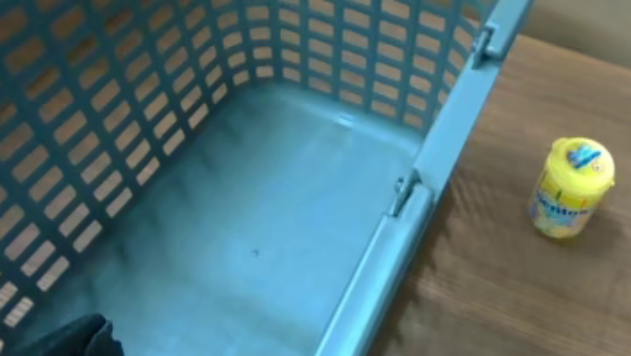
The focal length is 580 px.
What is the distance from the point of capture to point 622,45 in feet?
2.134

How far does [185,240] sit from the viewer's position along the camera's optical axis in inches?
20.25

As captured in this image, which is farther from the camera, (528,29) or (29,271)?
(528,29)

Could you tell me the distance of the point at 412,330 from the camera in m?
0.484

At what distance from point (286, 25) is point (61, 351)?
1.607 feet

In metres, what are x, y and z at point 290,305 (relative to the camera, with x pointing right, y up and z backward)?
(-0.018, -0.101, -0.479)

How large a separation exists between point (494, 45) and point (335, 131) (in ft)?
1.023

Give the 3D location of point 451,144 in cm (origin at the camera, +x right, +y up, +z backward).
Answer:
(6.0, 1.5, -24.9)

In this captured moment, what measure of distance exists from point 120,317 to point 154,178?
122 millimetres

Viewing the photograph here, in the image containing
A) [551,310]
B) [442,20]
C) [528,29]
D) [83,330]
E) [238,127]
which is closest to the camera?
[83,330]

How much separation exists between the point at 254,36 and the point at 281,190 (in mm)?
151

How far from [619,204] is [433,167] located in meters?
0.391

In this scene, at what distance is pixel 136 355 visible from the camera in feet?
1.518

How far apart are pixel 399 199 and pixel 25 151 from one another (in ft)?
0.968

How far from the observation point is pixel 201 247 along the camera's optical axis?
51.1 centimetres

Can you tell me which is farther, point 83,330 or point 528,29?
point 528,29

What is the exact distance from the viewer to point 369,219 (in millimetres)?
519

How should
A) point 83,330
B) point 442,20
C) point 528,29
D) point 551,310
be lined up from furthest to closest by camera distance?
point 528,29 > point 551,310 > point 442,20 > point 83,330

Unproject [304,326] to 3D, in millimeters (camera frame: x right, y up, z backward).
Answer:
(-6, -115, -469)

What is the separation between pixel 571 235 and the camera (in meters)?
0.512

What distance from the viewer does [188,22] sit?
50.7cm

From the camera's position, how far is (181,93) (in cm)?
53.3

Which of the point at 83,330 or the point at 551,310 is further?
the point at 551,310
